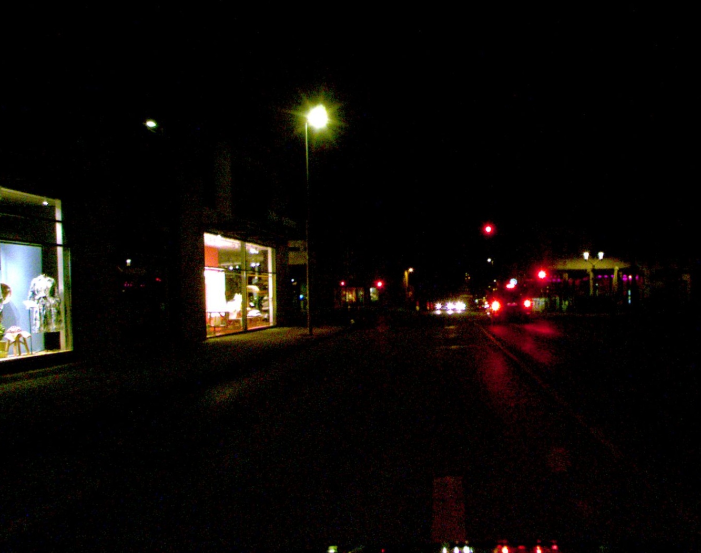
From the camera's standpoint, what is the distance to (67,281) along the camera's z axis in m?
11.7

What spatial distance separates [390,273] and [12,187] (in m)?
45.5

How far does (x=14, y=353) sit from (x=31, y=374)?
1.70 feet

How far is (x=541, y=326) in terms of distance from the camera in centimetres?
2008

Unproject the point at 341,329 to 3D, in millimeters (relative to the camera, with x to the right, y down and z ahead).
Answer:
(70, 2430, 22331)

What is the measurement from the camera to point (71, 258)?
11.9m

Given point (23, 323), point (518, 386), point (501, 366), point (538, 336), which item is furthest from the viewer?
point (538, 336)

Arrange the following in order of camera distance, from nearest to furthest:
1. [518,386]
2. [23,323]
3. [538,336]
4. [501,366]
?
1. [518,386]
2. [501,366]
3. [23,323]
4. [538,336]

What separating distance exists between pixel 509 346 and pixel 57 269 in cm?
1122

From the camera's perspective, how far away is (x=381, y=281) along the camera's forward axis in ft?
168

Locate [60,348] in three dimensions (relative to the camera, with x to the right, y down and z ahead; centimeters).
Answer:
(-640, 175, 1287)

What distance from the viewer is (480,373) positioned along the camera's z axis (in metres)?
9.40

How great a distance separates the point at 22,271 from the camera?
11.8 m

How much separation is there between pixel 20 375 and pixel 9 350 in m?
0.61

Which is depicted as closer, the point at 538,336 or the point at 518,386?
the point at 518,386

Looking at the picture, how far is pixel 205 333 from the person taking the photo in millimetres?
16753

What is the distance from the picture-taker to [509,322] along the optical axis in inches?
925

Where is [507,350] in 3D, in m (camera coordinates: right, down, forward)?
(4.65, 2.07, 12.82)

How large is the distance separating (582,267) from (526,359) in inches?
1117

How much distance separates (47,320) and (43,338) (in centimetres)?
38

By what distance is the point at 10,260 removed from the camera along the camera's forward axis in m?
11.5

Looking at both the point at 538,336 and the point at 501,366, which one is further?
the point at 538,336
